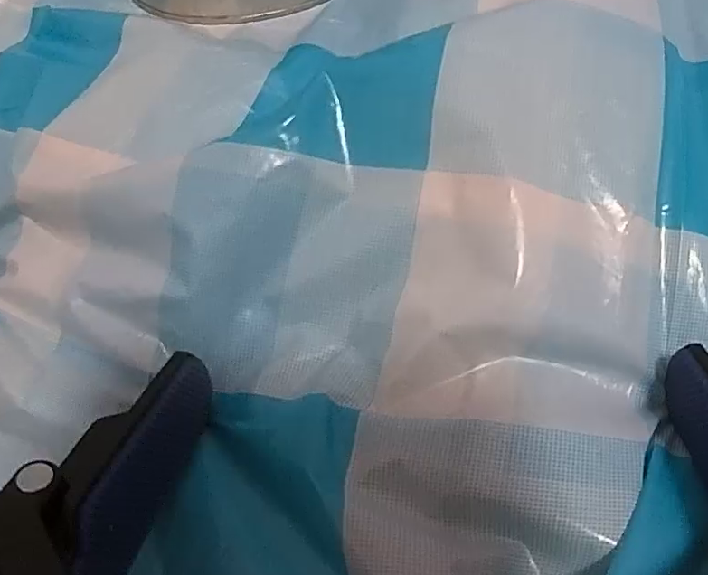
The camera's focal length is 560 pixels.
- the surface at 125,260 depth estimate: 12.5cm
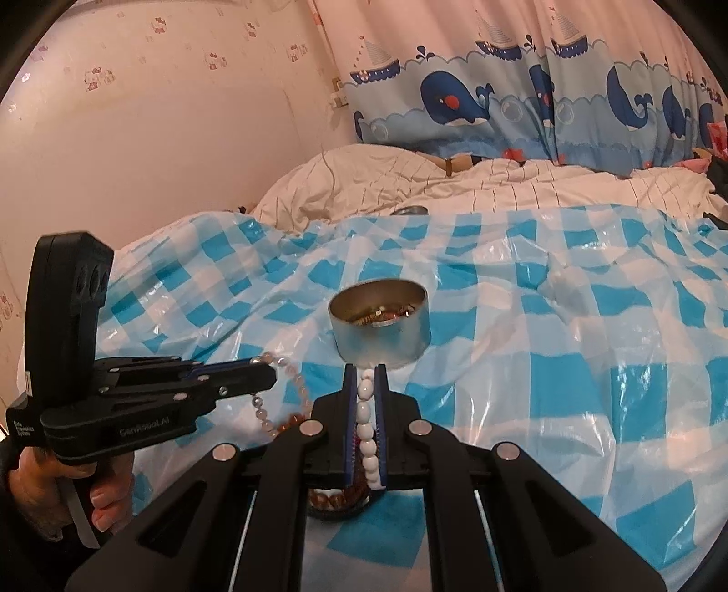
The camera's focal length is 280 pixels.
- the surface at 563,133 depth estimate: 61.6cm
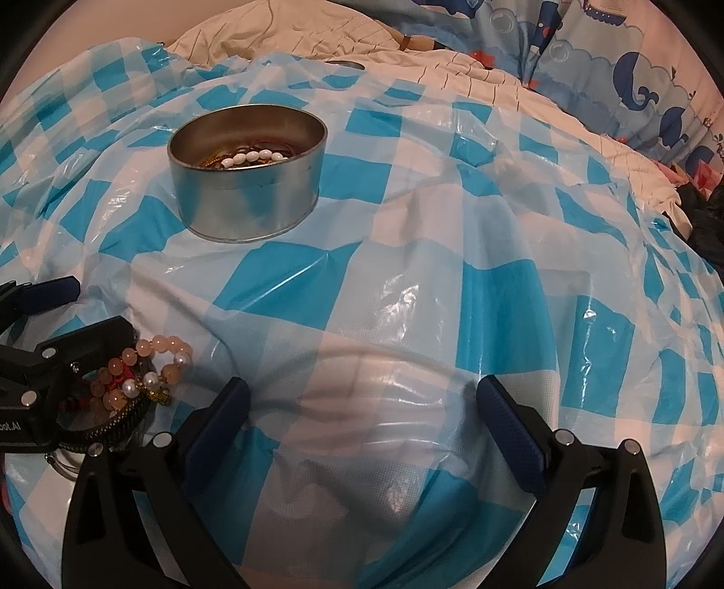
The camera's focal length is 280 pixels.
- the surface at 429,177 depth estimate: 20.1cm
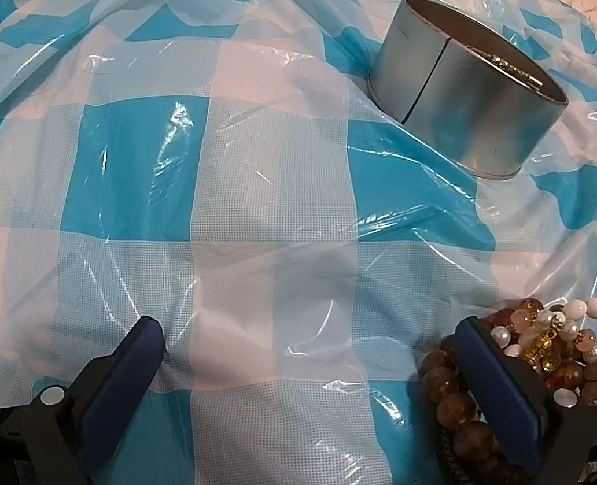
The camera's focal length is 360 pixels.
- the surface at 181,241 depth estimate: 11.5cm
